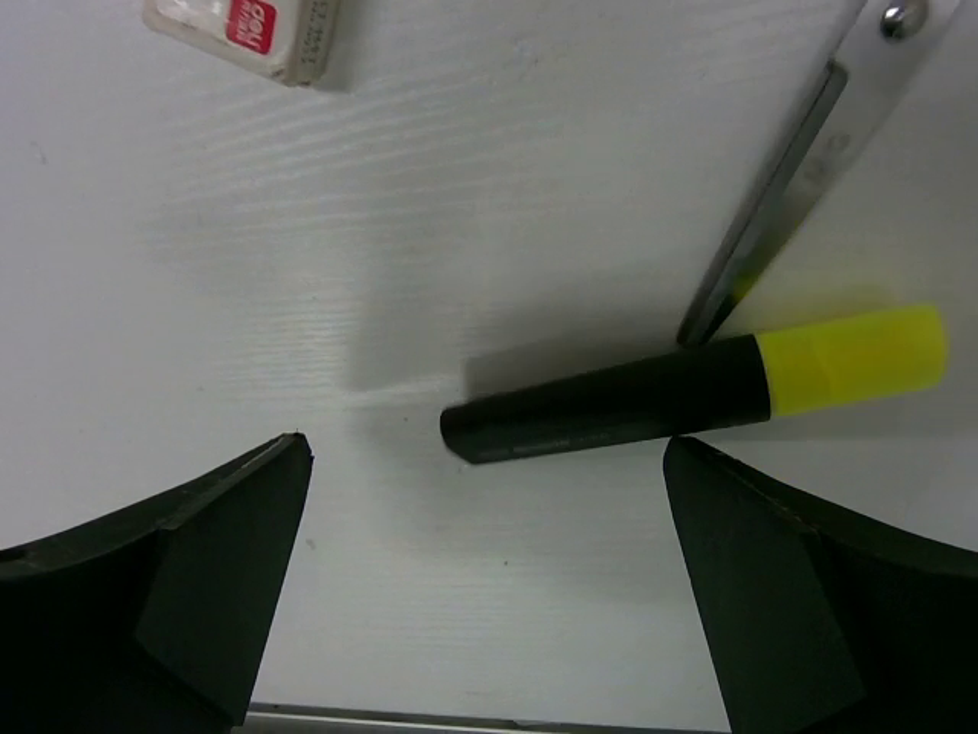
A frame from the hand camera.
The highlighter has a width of 1.8 cm.
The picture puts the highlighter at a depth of 12.2 cm.
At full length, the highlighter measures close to 10.9 cm.
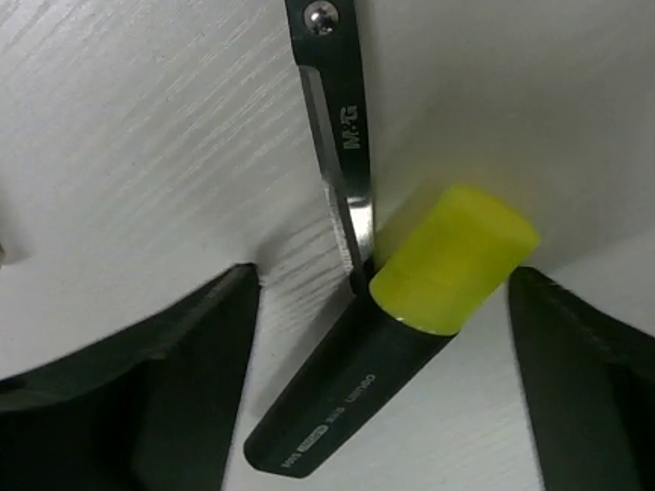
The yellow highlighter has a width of 2.3 cm.
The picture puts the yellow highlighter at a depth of 13.1 cm.
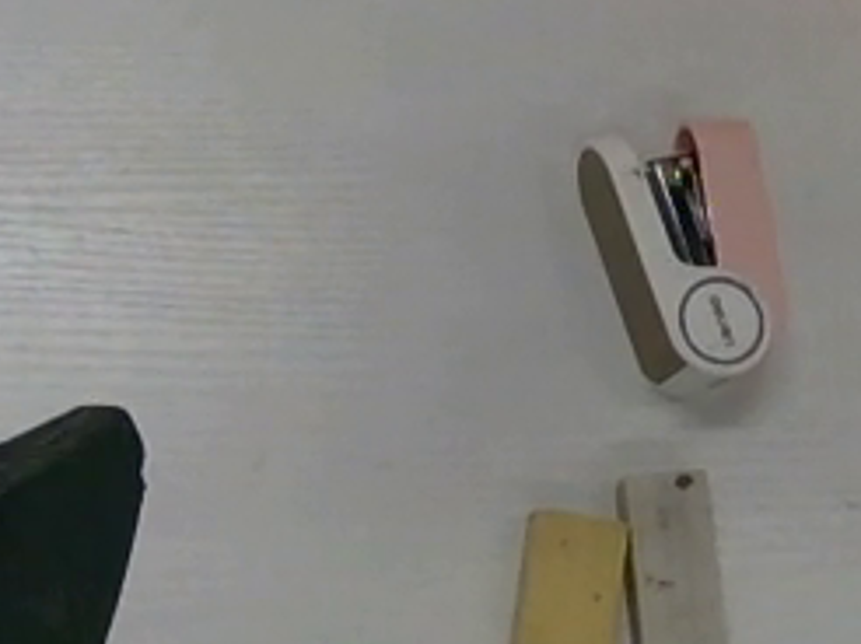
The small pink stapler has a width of 4.1 cm.
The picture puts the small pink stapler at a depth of 32.2 cm.
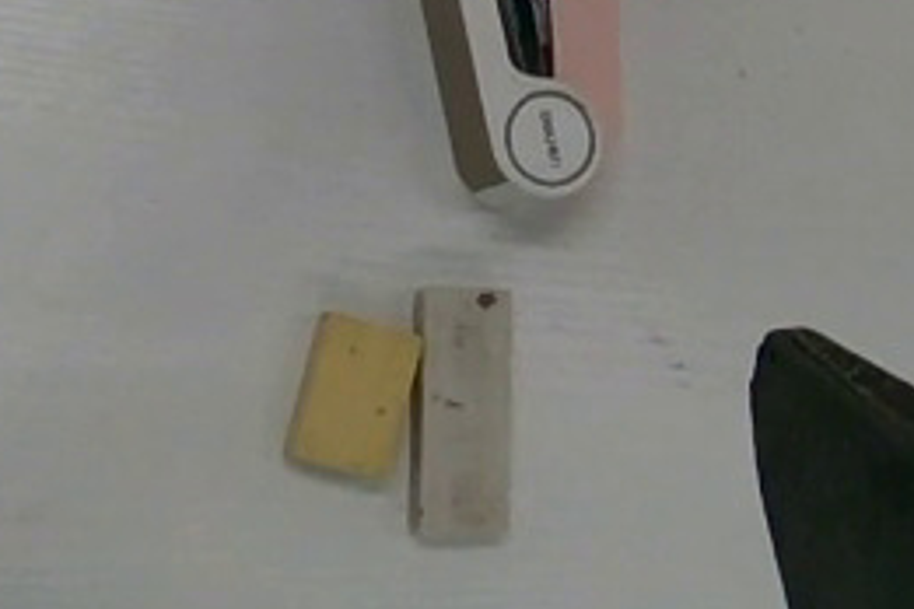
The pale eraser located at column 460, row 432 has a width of 2.0 cm.
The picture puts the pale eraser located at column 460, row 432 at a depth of 29.6 cm.
